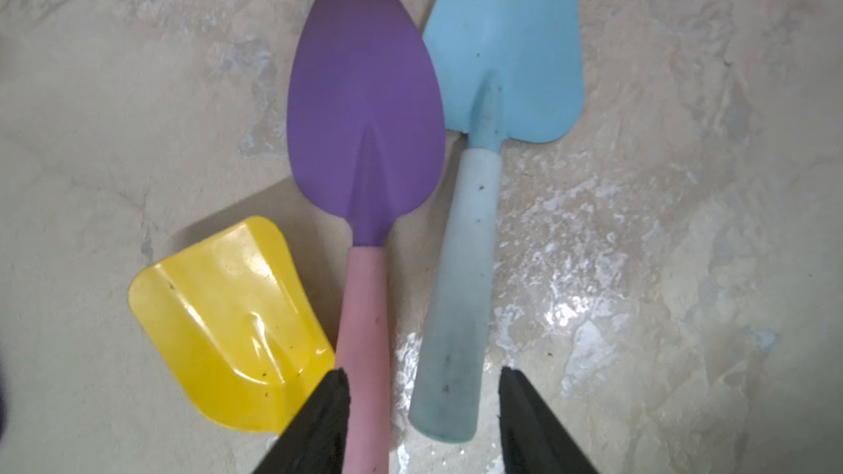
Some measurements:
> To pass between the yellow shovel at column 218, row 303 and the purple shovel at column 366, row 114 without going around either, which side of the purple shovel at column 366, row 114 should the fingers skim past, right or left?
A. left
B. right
A. left
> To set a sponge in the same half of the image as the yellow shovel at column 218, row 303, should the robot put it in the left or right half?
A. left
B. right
A. left
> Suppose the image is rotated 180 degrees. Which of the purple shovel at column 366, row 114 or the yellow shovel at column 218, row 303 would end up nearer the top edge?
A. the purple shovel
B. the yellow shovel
B. the yellow shovel
